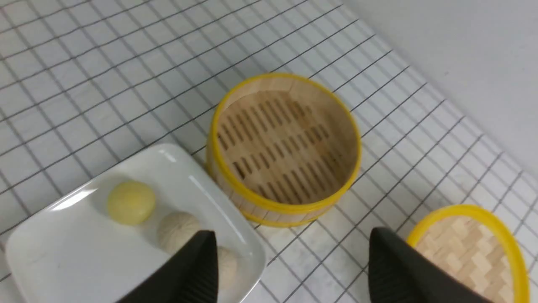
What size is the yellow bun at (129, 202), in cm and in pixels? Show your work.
Actual size ≈ 5.5 cm
Edges: (108, 199), (154, 206)
Size in the image = √((154 − 108)² + (206 − 199)²) = 47 px
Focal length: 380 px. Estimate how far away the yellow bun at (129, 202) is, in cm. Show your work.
Depth = focal length × actual size / size in the image = 380 × 5.5 / 47 = 44.5 cm
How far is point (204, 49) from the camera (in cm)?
67.1
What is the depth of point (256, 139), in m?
0.572
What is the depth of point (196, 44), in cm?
67.2
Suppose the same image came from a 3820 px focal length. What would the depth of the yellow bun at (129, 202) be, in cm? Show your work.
Depth = focal length × actual size / size in the image = 3820 × 5.5 / 47 = 447.0 cm
